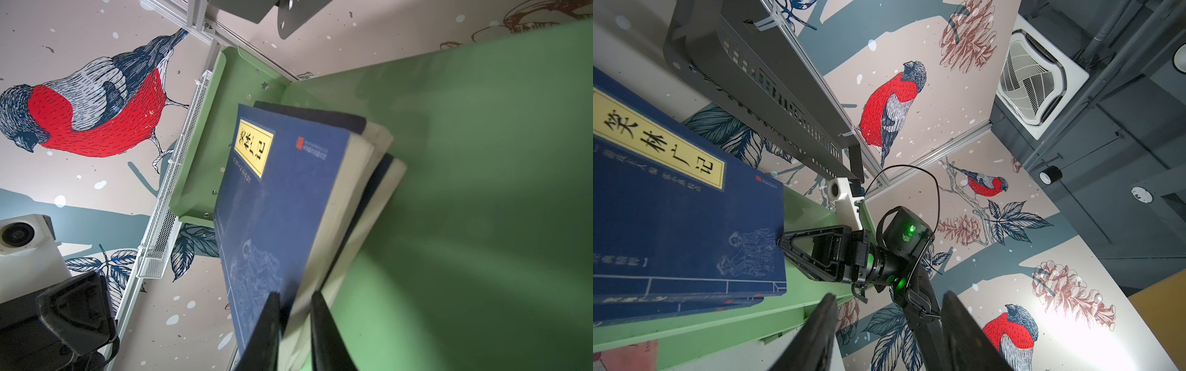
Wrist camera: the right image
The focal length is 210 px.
range to the navy books seen at (674, 208) from gripper tips (mm) = 167
